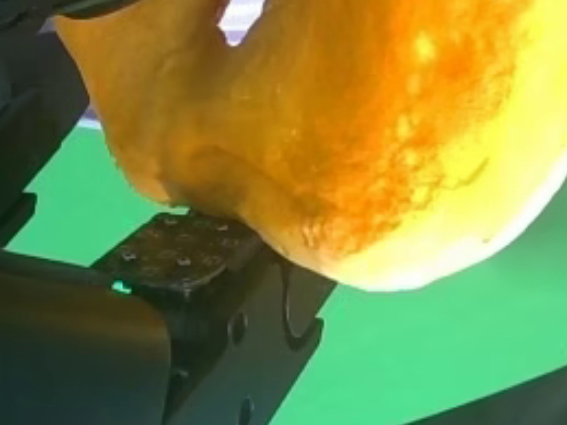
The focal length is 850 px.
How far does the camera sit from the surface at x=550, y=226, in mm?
The depth is 342 millimetres.
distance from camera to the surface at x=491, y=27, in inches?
3.9 inches.
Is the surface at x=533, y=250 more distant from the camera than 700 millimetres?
no
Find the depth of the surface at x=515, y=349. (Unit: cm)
Somewhere near 43.4 centimetres.
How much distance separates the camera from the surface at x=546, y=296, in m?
Depth: 0.394 metres.
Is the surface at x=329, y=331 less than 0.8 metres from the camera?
yes
